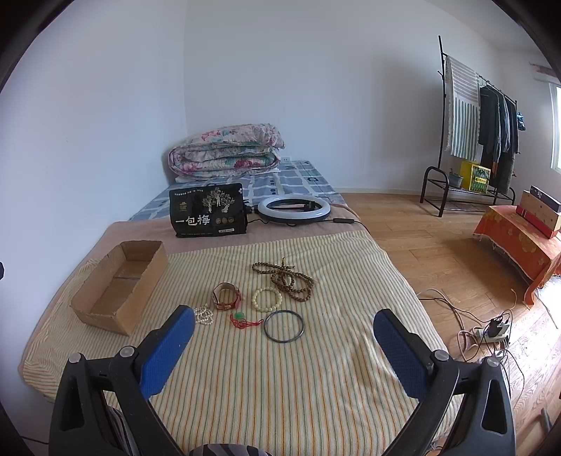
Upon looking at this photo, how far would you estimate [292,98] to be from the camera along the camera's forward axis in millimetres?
1466

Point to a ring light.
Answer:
(293,208)

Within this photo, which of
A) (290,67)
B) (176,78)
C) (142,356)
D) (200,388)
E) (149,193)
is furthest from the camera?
(290,67)

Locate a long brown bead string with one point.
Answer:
[289,279]

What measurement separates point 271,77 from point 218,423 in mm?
1957

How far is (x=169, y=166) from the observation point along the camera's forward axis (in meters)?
1.19

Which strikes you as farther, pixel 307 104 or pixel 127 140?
pixel 307 104

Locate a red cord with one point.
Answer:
[244, 321]

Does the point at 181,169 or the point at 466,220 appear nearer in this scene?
the point at 181,169

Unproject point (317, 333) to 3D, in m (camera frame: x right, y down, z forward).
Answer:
(0.059, 0.151, 0.338)

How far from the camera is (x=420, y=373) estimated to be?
5.5 centimetres

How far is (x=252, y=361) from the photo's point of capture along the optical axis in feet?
0.97

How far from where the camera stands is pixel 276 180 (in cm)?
118.3

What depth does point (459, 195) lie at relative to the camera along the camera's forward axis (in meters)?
1.74

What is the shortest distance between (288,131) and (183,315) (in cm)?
180.3

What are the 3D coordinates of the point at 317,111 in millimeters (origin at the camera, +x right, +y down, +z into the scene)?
(299, -1097, 1531)

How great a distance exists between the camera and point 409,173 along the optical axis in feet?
5.96

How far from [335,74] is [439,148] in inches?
51.66

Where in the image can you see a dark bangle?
(284, 325)

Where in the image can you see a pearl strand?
(203, 315)

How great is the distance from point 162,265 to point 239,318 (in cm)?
26.1

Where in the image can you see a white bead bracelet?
(267, 299)

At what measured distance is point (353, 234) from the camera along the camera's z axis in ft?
1.97
